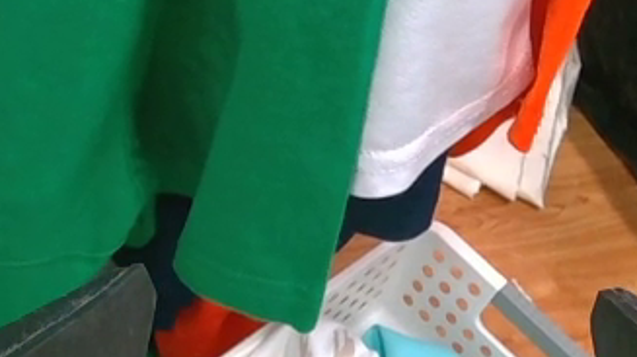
Operator: To shove the white cloth at pixel 454,41 toward the middle of the image, which side of it do you press on, left or right?
Robot: Right.
Operator: Would the white cloth at pixel 454,41 get closer to the centre if the camera's view shifted left?
Robot: No.
